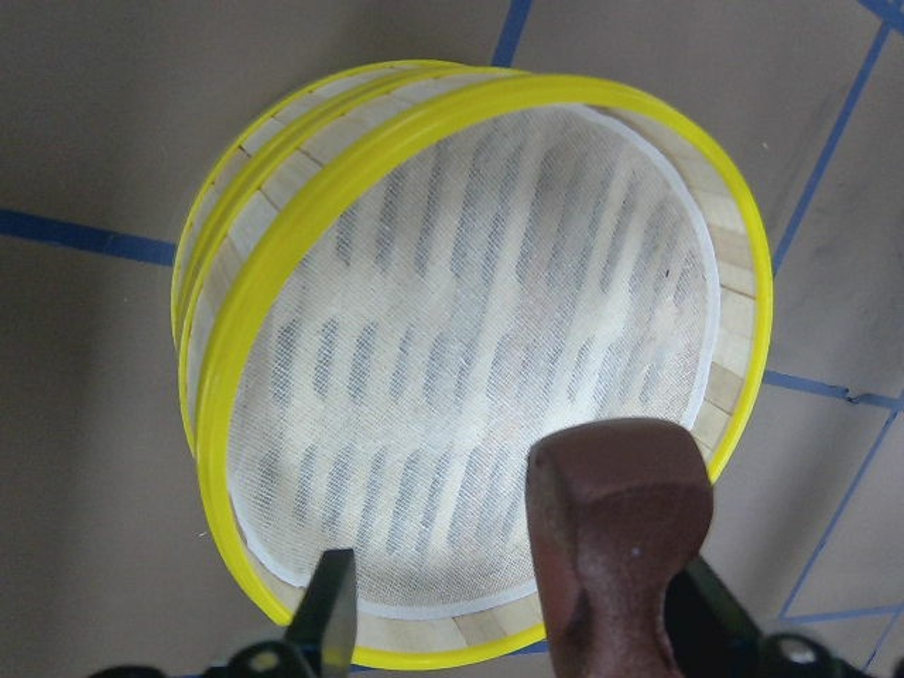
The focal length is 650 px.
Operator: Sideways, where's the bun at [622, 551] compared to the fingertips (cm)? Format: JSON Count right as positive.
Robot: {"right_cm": 2.2}
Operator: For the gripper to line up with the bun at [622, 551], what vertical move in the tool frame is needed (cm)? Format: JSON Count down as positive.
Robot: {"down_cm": -1.7}
